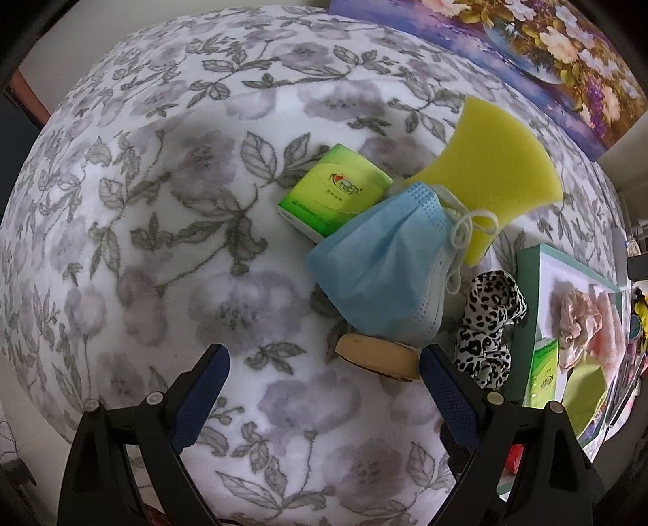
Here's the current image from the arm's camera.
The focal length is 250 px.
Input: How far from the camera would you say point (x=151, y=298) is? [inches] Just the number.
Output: 5.8
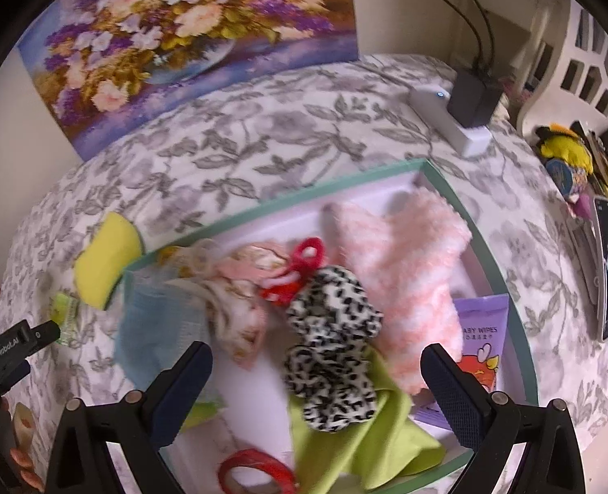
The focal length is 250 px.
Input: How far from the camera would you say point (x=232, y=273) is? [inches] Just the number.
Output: 6.0
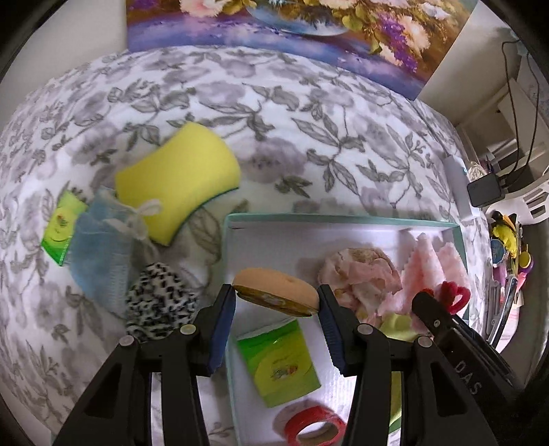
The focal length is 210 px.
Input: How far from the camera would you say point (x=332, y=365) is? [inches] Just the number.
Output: 6.2
